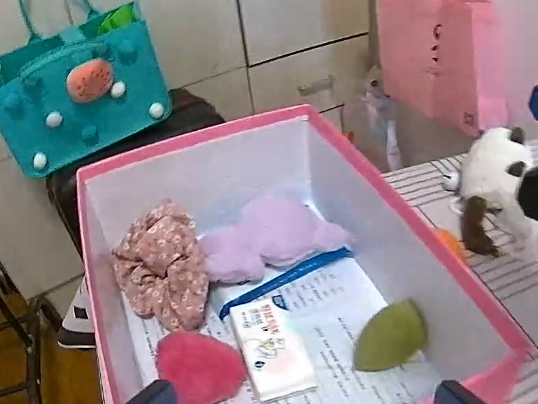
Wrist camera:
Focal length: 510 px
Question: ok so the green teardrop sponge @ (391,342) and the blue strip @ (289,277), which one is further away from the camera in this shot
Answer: blue strip

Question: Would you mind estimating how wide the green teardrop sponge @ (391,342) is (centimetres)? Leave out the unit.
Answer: 6

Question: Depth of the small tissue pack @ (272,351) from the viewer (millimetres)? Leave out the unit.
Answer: 350

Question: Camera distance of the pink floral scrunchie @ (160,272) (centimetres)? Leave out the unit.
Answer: 37

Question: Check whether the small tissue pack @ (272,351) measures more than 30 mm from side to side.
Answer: Yes

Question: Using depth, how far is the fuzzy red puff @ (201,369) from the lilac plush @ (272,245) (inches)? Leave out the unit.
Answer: 5

